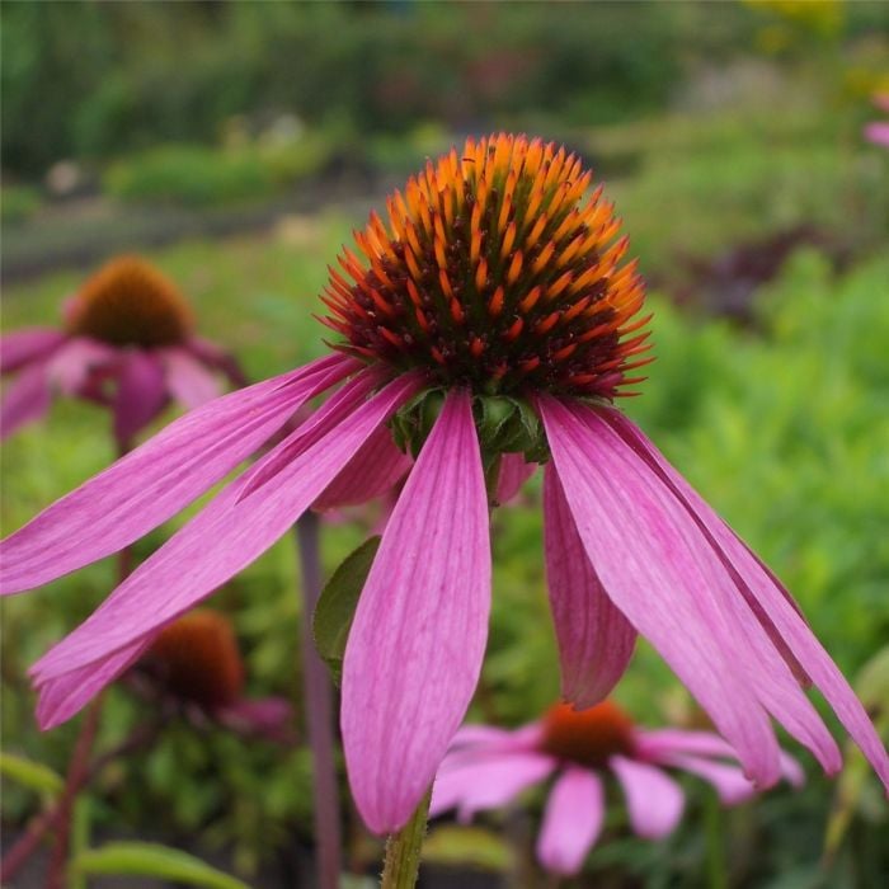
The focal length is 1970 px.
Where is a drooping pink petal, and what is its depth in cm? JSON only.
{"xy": [418, 628], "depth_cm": 20.6}
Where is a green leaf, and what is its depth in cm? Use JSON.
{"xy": [342, 605], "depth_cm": 22.8}
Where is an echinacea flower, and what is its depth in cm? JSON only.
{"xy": [587, 775], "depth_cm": 40.5}
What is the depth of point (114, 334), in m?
0.456
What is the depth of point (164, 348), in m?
0.457
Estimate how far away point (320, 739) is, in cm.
33.3
